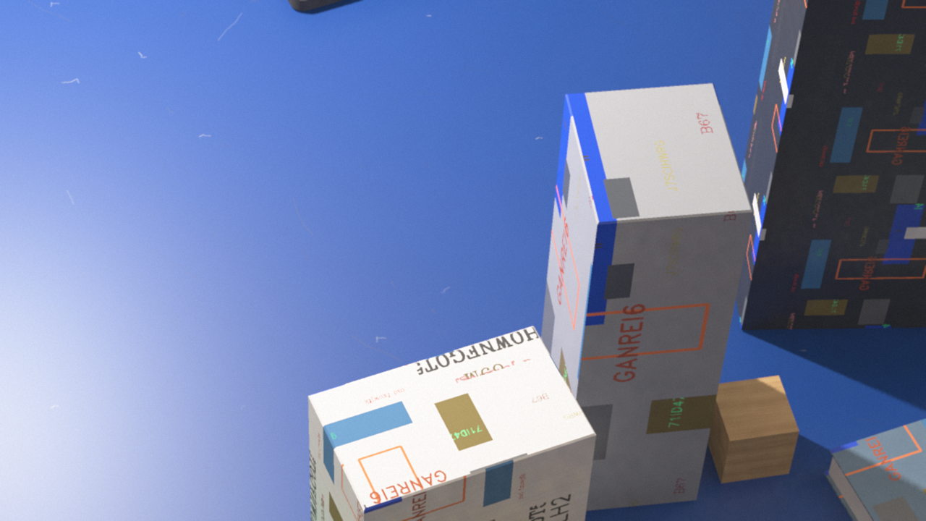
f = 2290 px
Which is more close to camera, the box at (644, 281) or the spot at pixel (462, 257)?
The box at (644, 281) is closest.
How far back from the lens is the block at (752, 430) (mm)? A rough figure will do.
It's about 1113 millimeters away.
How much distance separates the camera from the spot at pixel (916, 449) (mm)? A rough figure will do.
That's 1129 millimeters.
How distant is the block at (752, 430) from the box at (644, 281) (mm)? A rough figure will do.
Around 153 millimeters, point to point.
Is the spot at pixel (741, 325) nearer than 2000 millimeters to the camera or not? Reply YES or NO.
YES
